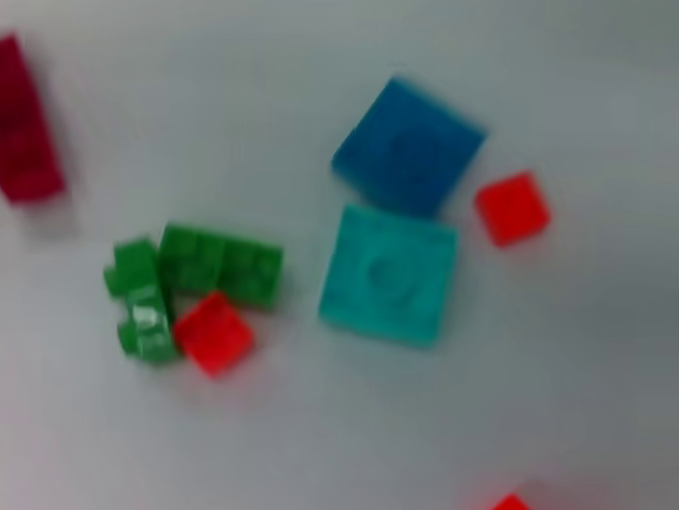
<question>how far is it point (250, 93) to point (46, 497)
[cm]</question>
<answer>approximately 12.1 centimetres</answer>
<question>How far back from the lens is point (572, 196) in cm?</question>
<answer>approximately 25.2 centimetres</answer>
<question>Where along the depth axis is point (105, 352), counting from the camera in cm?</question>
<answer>approximately 23.5 centimetres</answer>
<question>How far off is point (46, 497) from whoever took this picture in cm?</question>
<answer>approximately 22.4 centimetres</answer>
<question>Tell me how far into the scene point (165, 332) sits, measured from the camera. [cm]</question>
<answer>approximately 22.4 centimetres</answer>
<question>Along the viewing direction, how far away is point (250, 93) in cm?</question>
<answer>approximately 25.9 centimetres</answer>
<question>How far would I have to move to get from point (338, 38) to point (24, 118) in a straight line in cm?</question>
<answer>approximately 9.2 centimetres</answer>
